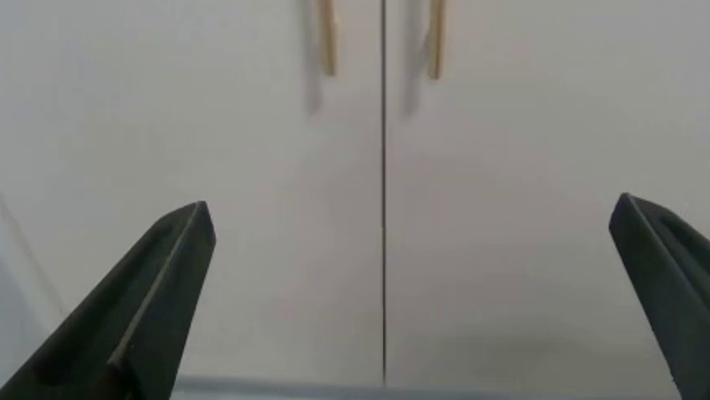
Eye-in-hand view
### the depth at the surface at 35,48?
Approximately 46.5 cm.

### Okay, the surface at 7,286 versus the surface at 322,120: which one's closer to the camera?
It looks like the surface at 322,120 is nearer.

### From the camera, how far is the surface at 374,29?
Its depth is about 43.4 cm.

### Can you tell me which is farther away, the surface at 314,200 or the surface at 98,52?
The surface at 314,200 sits farther back.

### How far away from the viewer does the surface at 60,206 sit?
The depth is 57.0 cm.

